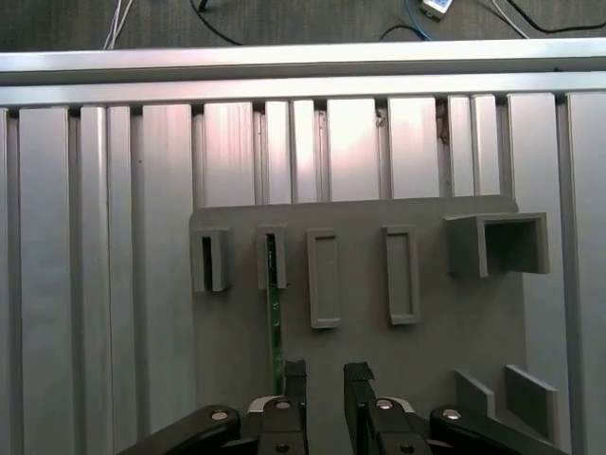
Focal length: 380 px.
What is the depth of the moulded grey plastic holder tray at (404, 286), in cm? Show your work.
Real size ~ 20.4 cm
Opposite edges: (196, 333), (522, 320)
Size in pixels = sqrt((522 - 196)**2 + (333 - 320)**2) = 326 px
Depth = focal length * real size / size in pixels = 380 * 20.4 / 326 = 23.8 cm
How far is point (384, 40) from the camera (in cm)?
109.4
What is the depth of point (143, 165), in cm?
24.5
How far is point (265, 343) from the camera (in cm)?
23.1
